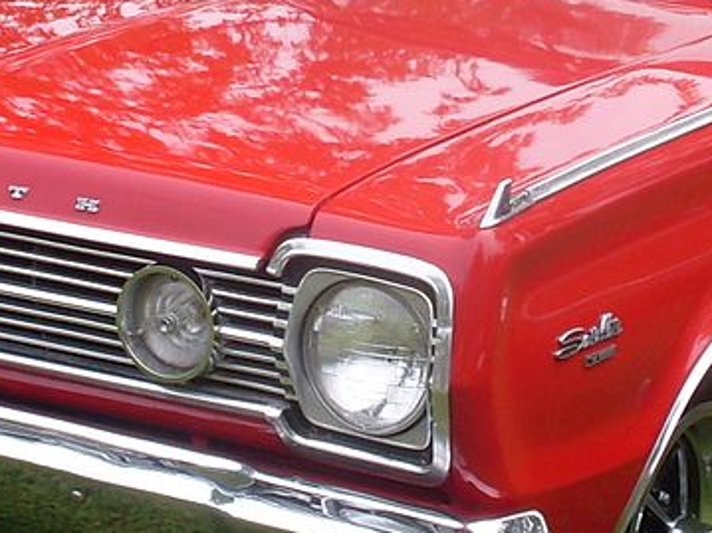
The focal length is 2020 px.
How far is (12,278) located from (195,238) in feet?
1.06

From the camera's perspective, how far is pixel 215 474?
8.81ft

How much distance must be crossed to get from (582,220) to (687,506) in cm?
84

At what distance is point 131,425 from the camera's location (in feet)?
9.24

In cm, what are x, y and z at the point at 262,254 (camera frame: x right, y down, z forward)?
(-12, -2, 262)

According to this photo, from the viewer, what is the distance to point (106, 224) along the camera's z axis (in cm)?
271

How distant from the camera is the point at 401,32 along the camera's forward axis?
3.36 m

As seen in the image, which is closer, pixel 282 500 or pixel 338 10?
pixel 282 500

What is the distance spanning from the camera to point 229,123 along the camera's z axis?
289cm

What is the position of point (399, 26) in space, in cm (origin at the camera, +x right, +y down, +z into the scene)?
(7, -40, 340)

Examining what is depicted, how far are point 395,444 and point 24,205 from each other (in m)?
0.61

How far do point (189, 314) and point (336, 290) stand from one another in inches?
9.2

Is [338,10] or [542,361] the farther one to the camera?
[338,10]

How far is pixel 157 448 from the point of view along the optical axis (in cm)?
273

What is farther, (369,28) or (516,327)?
(369,28)

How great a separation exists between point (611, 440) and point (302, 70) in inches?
31.0

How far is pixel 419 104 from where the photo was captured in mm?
3008

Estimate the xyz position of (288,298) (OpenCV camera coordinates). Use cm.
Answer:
(-9, 4, 263)

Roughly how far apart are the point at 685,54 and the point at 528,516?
1001mm

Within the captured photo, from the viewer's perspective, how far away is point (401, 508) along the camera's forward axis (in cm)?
263

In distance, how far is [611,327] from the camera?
9.08 feet
